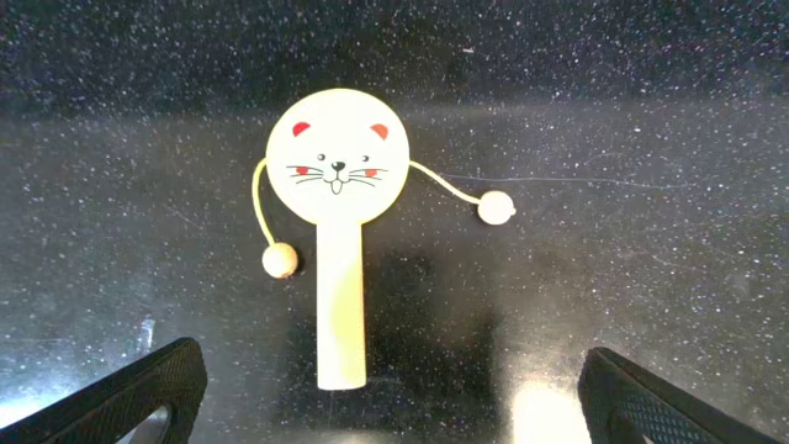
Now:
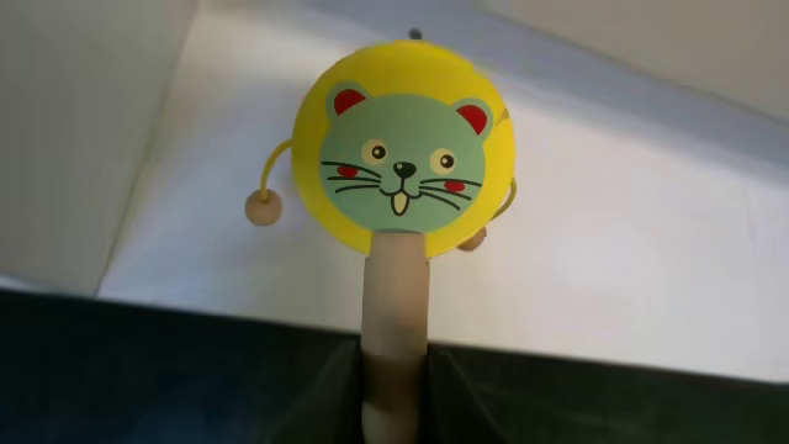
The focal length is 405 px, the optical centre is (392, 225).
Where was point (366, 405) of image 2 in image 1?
on the gripper
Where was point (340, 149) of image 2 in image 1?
moved
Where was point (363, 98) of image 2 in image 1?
moved
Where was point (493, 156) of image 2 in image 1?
moved
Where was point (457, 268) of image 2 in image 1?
out of view
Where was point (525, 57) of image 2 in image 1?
out of view
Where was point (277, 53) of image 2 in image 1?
out of view
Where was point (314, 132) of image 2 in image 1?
moved
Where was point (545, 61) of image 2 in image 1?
out of view
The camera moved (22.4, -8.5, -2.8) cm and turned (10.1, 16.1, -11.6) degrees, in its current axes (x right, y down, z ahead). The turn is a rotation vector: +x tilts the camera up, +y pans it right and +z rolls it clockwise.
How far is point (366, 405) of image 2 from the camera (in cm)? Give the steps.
Same point in image 1: it moves with the camera, so can't triangulate
Depth ≈ 8.4 cm
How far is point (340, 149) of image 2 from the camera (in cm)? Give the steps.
Same point in image 1: it moved, so can't triangulate
Depth ≈ 8.2 cm
